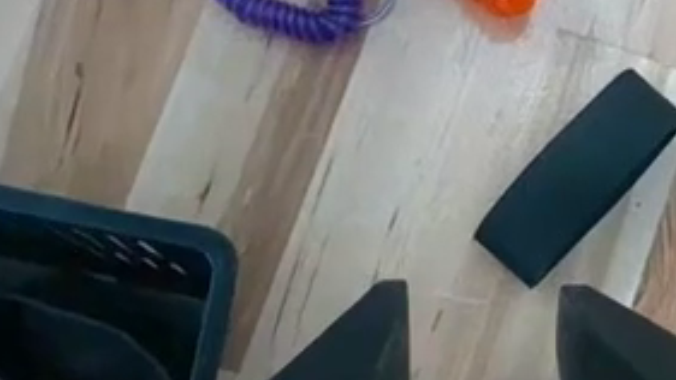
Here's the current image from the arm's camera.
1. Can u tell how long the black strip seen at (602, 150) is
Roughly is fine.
6 centimeters
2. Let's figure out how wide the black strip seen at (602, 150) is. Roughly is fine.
2 centimeters
